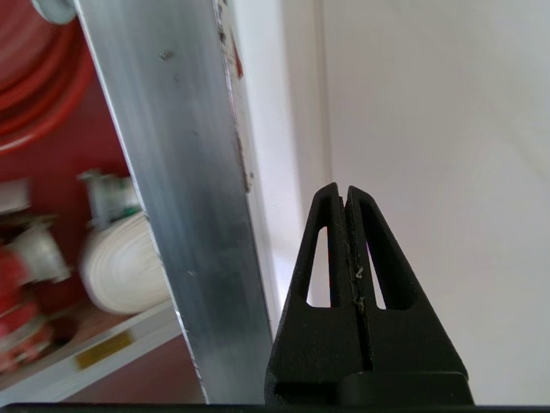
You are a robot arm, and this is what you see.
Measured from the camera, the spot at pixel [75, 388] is 67 centimetres away.
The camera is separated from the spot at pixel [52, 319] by 76 centimetres.
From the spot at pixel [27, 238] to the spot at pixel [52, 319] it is 21 centimetres.
